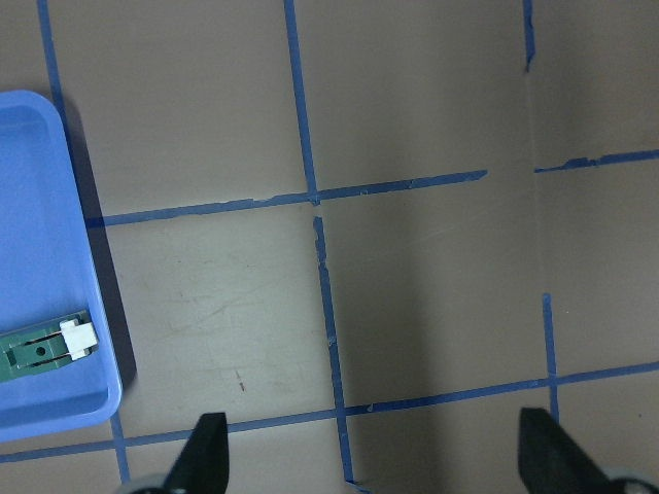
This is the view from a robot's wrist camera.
Question: Camera-to-spot at pixel (x=295, y=183) range?
Answer: 19.4 inches

Question: For this image, determine the depth of the spot at pixel (x=58, y=455).
Answer: 20.1 inches

Question: From this vantage point, how far off is the spot at pixel (x=143, y=359)?
Answer: 19.9 inches

